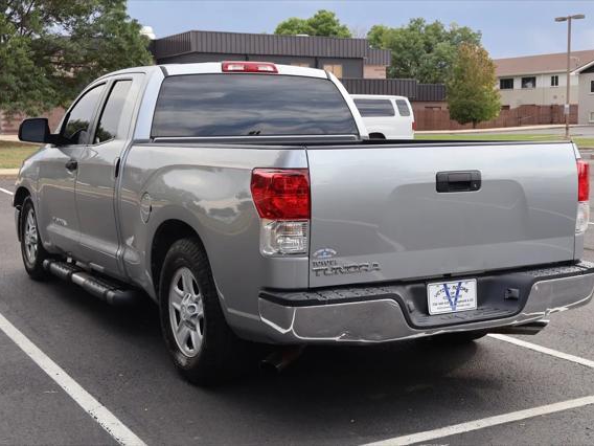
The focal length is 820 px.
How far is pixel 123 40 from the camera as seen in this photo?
41866 millimetres

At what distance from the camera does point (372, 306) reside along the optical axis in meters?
4.10

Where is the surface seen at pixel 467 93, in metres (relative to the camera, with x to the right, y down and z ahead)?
(13.69, -10.34, 65.65)

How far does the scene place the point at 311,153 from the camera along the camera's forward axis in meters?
4.08

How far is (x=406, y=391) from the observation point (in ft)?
16.3

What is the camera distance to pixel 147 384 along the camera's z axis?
510 centimetres

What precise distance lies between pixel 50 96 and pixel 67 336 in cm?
3576

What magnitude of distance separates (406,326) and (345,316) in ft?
1.14

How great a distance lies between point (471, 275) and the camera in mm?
4521

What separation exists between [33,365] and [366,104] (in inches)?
882

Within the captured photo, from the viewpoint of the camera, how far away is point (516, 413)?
461cm

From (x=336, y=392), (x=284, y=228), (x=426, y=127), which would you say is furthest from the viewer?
(x=426, y=127)

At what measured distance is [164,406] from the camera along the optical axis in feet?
15.4

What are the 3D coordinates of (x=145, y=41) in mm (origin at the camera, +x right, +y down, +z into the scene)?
(-8247, -9902, 44802)

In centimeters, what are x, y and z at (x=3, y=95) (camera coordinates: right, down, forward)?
(-1347, -584, 3772)

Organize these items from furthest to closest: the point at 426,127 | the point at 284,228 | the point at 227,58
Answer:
the point at 426,127 → the point at 227,58 → the point at 284,228

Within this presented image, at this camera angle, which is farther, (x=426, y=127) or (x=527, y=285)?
(x=426, y=127)

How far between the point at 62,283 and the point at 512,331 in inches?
191

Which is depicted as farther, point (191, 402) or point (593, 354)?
point (593, 354)

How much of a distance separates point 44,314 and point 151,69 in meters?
2.31

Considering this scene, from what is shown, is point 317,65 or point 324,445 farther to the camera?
point 317,65

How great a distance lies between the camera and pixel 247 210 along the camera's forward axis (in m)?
4.20

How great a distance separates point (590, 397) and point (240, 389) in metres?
2.08
